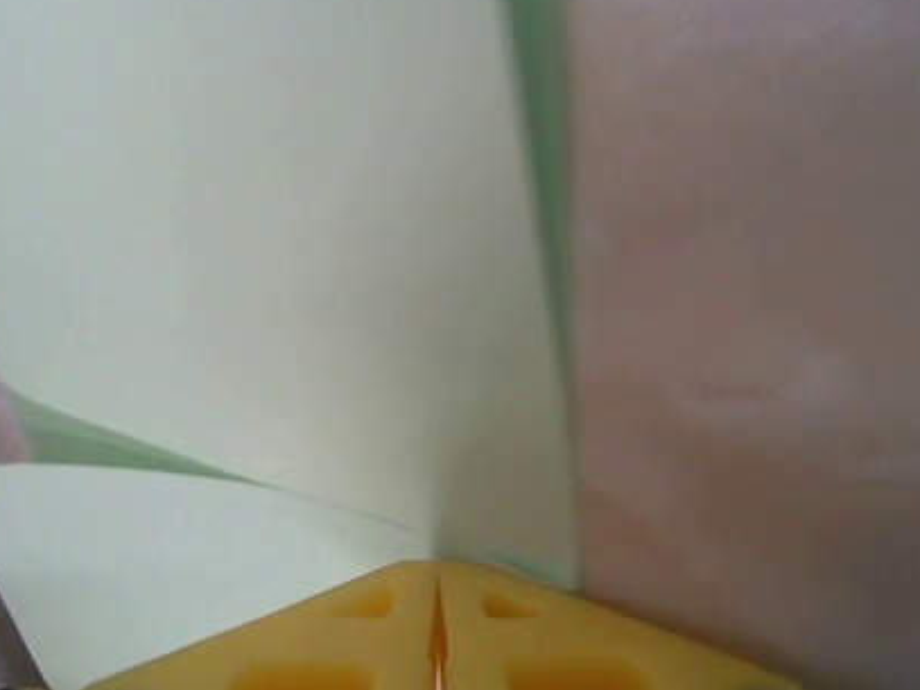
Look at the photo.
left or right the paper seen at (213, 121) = left
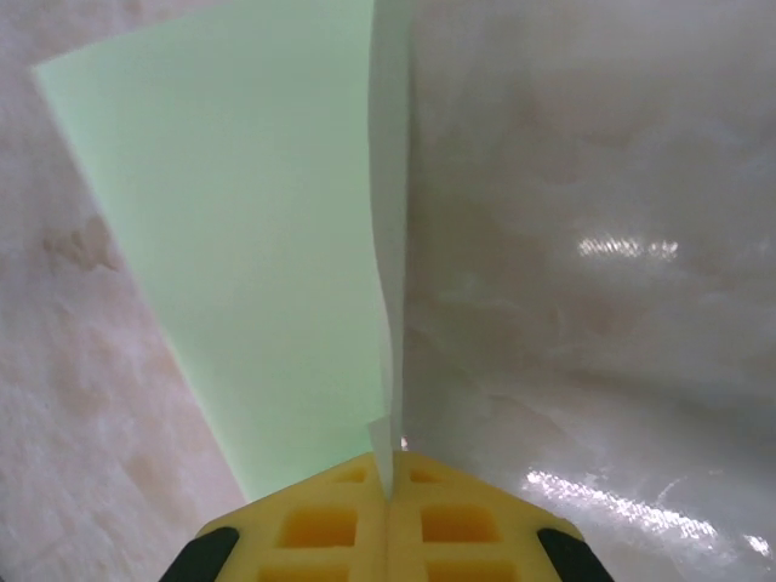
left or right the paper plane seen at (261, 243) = left
